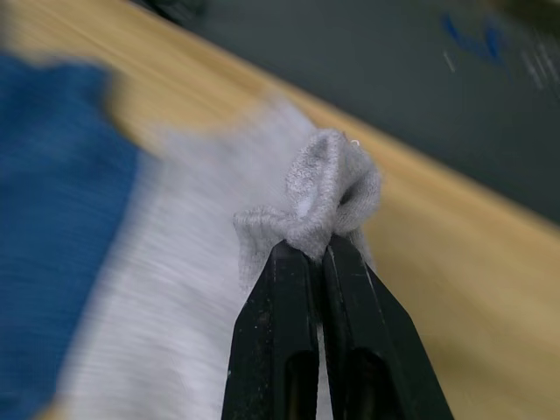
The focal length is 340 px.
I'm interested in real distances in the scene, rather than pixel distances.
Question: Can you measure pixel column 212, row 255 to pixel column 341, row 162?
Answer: 3.4in

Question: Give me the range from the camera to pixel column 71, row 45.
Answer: 7.3in

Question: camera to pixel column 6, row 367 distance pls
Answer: 5.9in

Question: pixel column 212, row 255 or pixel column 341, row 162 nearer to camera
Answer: pixel column 341, row 162

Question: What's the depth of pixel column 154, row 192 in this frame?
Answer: 6.5in

